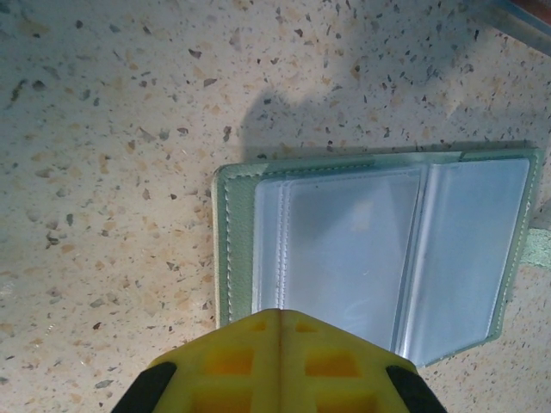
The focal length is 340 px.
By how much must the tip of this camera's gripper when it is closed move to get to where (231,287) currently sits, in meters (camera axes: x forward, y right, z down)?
(0.007, -0.014, -0.010)

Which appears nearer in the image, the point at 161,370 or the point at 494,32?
the point at 161,370

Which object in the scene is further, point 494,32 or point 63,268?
point 494,32

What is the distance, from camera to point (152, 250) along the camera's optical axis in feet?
0.310

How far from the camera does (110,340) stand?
96mm

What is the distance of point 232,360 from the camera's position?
0.072 metres

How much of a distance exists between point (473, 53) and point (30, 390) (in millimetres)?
182

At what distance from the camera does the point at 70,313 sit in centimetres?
8.9

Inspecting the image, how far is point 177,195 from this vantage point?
0.306 feet

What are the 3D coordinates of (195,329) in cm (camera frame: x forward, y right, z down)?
(10.7, -2.6, 4.0)

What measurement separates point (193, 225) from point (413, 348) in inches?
4.50

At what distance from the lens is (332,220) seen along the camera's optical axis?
0.106 m

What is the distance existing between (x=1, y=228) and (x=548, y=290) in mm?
275

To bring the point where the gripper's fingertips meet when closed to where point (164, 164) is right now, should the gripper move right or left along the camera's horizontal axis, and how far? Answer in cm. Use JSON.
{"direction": "left", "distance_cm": 3.1}

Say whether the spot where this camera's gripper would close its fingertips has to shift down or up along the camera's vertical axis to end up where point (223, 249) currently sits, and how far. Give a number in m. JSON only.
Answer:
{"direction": "up", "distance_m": 0.022}

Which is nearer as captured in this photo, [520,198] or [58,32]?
[58,32]

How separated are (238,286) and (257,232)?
0.059ft

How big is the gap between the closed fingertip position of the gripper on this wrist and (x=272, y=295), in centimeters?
1.4

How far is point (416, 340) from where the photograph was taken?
0.147 metres

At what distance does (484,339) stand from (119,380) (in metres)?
0.174

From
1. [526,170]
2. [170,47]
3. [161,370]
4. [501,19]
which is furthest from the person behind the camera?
[526,170]

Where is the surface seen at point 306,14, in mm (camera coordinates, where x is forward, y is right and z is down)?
(95, 9, -55)

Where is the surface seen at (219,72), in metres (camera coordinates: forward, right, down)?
(0.089, -0.015, -0.036)

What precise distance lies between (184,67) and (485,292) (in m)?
0.167

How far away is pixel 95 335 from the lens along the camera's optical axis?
9.4 cm

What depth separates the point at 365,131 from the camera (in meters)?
0.115

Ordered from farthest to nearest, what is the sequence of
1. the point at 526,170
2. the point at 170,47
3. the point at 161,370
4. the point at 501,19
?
the point at 526,170 > the point at 501,19 > the point at 170,47 > the point at 161,370
